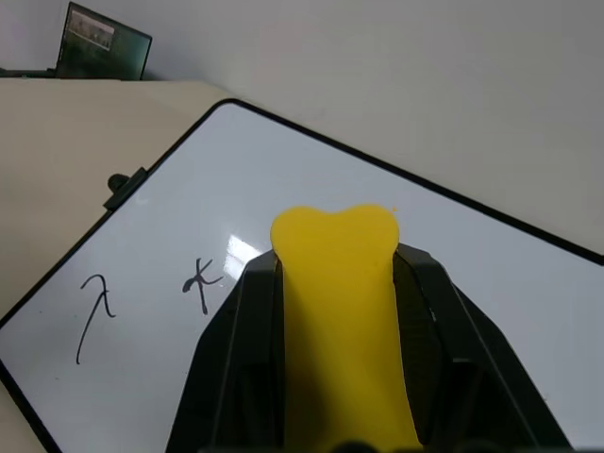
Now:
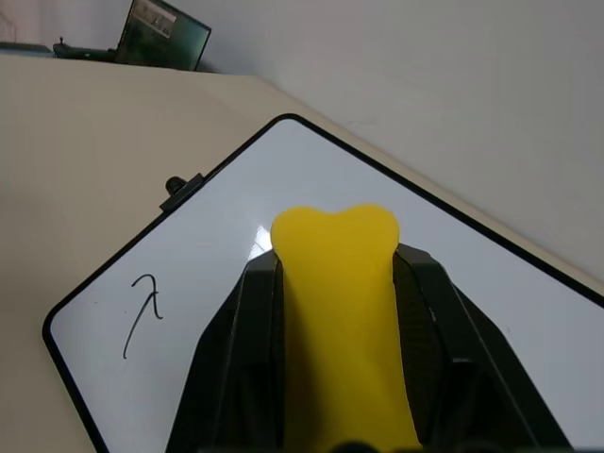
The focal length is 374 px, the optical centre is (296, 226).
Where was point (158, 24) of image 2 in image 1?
[96, 37]
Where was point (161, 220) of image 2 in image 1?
[107, 218]
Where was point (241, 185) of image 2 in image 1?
[185, 173]
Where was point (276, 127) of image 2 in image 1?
[218, 113]
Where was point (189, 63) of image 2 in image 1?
[133, 74]
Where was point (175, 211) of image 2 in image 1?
[119, 208]
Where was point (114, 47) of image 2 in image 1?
[53, 66]
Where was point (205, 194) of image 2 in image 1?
[149, 187]
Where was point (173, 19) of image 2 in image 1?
[111, 31]
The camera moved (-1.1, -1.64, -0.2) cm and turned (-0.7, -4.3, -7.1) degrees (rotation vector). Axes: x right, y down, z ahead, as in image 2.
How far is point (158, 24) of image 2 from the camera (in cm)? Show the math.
In image 1: (96, 37)
Lens distortion: small
With the camera's turn undone = (96, 37) rotated by (0.7, 4.3, 7.1) degrees = (154, 17)
Disparity in y = 17 − 24 = -7 px, too small to triangulate
Estimated depth ≈ 87.2 cm
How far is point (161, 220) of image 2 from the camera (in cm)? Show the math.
In image 1: (107, 218)
Lens distortion: small
With the camera's turn undone = (107, 218) rotated by (0.7, 4.3, 7.1) degrees = (143, 193)
Disparity in y = 193 − 220 = -27 px
Pixels from centre = 193 − 226 = -33 px
Depth = (focal length × move down − pixels from centre × move ahead) / disparity = (374 × (-1.64) − (-33) × (-0.2)) / (-27) = (-613.36 − 6.6) / (-27) = -619.96 / (-27) = 23.0 cm
